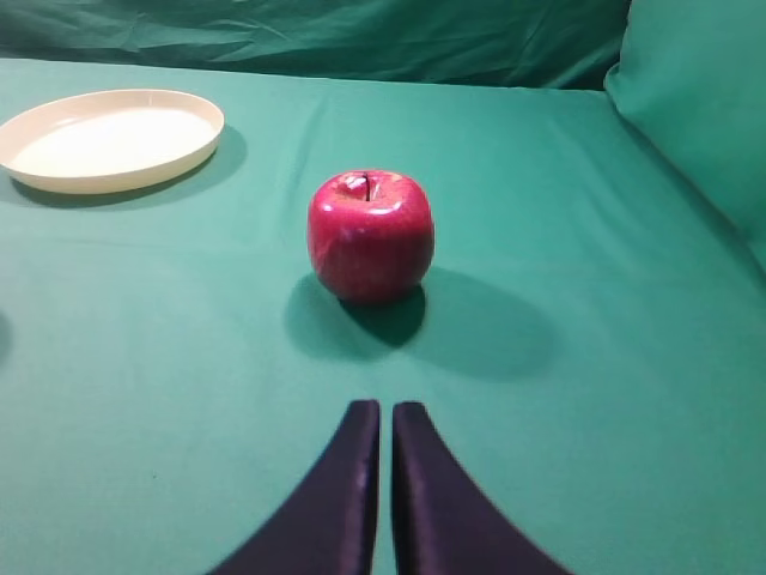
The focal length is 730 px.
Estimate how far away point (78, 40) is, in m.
0.679
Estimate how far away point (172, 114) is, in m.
0.575
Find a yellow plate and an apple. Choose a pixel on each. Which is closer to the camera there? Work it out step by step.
Yellow plate: pixel (120, 183), depth ≈ 46.4 cm
Apple: pixel (370, 234), depth ≈ 33.2 cm
Compare the depths: 33.2 < 46.4
Closer: apple
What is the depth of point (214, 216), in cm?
44.5
